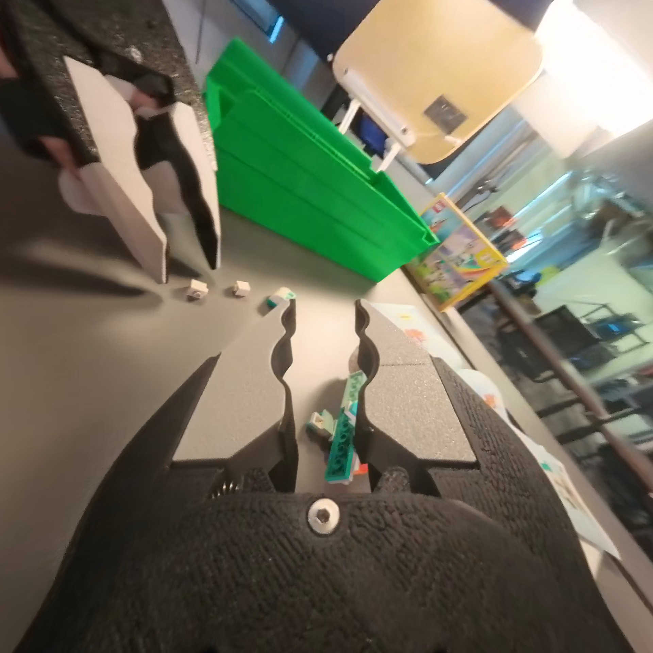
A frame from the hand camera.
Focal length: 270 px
### Need to know if the teal brick model at (344,434) is further from the camera than the bright green bin at (300,183).
No

### What's the camera depth reading for pixel (380,366)?
Around 9.1 cm

### From the camera, how far is pixel (98,209)?
Around 15.3 cm

### Which of these two is further from the camera: pixel (477,5), pixel (77,370)?
Pixel (477,5)

